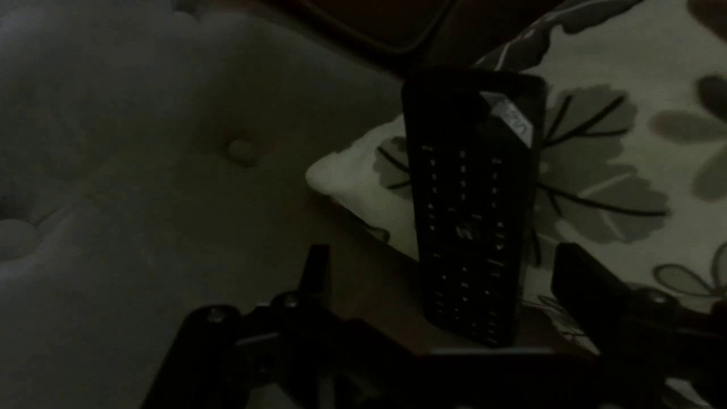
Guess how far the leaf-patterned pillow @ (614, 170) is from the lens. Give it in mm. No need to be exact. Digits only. 180
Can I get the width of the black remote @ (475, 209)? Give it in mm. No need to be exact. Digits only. 55
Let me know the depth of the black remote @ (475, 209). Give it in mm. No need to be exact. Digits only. 191
